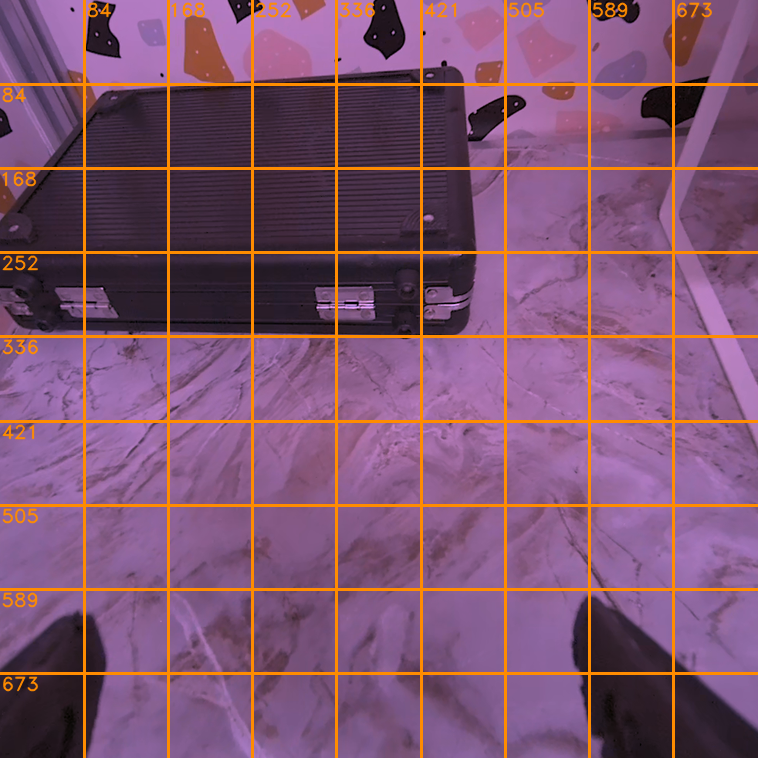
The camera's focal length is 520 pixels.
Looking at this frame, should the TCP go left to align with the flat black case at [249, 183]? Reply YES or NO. YES
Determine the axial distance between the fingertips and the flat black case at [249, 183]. 26.7cm
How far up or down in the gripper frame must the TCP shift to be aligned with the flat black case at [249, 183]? Up 2.5cm
